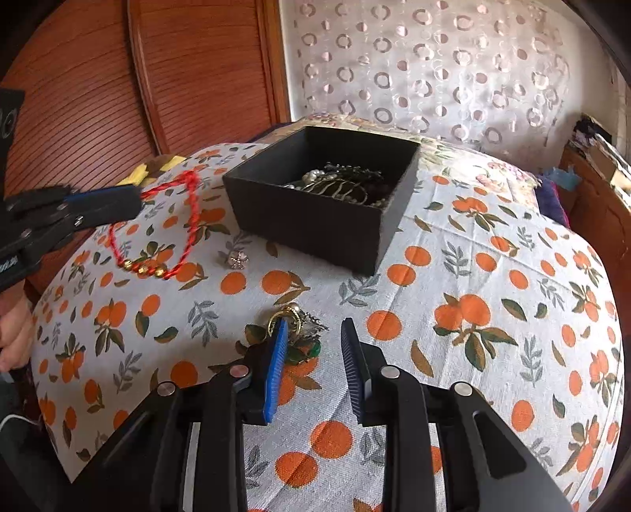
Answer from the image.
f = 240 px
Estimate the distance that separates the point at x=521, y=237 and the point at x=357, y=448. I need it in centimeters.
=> around 24.0 centimeters
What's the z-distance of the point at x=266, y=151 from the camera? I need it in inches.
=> around 7.9 inches
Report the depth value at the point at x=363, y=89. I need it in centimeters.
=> around 160.7 centimeters
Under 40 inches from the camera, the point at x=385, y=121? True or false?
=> false
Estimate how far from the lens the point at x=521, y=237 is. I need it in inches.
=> around 7.1 inches
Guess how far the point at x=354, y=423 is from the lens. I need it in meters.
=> around 0.105 meters
